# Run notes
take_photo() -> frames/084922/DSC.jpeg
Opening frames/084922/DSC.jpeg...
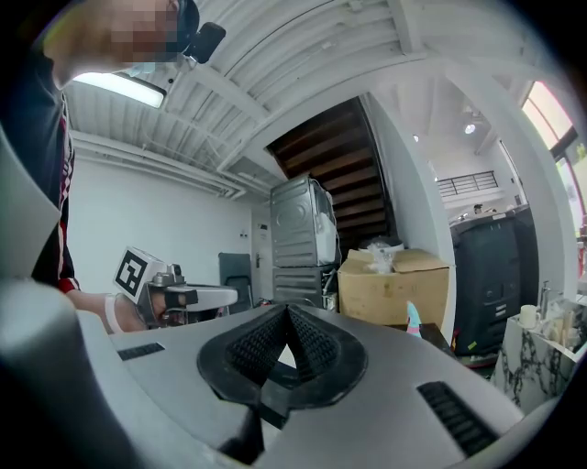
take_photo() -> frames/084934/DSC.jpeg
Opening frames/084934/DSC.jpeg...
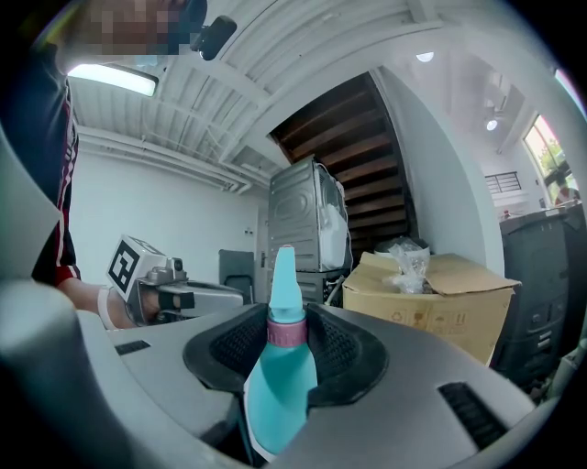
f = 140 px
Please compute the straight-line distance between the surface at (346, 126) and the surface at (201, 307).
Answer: Approx. 1.81 meters
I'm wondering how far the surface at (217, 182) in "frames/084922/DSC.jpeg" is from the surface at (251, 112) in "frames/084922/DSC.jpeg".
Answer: Approx. 1.34 meters
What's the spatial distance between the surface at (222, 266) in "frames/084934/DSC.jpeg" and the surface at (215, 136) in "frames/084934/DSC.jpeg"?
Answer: Approx. 1.90 meters
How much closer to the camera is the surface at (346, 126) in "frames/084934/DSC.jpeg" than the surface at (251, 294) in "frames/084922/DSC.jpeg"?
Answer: 1.11 meters
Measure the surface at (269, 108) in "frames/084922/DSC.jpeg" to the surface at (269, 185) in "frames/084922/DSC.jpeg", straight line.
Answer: Approx. 1.36 meters
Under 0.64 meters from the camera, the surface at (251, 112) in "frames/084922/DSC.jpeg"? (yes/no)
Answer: No
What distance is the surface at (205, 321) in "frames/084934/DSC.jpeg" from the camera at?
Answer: Approx. 0.06 meters
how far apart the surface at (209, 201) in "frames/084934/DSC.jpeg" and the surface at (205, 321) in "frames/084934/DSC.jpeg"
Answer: Approx. 2.54 meters
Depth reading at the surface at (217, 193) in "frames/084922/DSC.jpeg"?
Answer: Approx. 2.33 meters
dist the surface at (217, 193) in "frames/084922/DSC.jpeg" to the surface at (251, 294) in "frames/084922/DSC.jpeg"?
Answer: Approx. 1.95 meters
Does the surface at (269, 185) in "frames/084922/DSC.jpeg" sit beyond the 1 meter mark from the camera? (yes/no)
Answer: Yes
